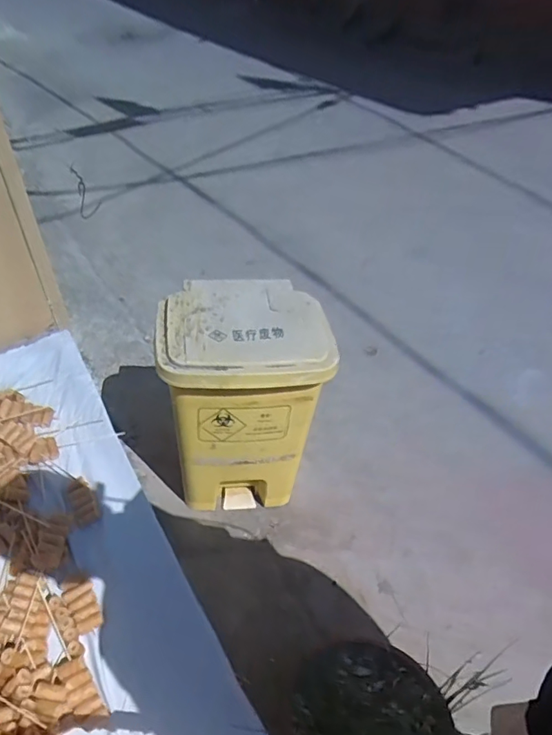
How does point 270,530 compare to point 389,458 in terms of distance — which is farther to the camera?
point 389,458

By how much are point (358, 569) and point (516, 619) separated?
34.3 cm

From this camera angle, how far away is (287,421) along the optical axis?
1091 millimetres

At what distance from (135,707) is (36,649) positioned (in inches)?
6.68

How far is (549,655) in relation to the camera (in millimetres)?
1000

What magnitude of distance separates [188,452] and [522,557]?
0.845m

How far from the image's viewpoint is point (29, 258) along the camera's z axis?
104.5 cm

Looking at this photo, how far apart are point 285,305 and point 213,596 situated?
641 millimetres

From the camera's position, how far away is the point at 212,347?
99.2 cm

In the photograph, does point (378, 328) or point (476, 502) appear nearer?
point (476, 502)

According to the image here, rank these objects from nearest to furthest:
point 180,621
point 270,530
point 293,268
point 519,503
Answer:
point 180,621 < point 270,530 < point 519,503 < point 293,268

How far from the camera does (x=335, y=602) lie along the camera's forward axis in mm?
1109

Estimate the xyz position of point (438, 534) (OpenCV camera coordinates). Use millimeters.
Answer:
(415, 431, 1300)

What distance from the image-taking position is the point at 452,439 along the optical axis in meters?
1.572

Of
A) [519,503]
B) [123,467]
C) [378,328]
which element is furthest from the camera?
[378,328]

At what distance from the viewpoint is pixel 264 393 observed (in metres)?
1.010

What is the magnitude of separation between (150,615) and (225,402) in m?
0.423

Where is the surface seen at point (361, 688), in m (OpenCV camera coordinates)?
(0.150, 0.562, 0.841)

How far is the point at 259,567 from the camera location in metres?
1.137

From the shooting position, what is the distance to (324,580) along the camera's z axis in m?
1.149

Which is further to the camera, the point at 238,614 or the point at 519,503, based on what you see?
the point at 519,503

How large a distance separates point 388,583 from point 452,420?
64.9 centimetres

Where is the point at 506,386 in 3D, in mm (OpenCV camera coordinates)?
(785, 78, 1834)
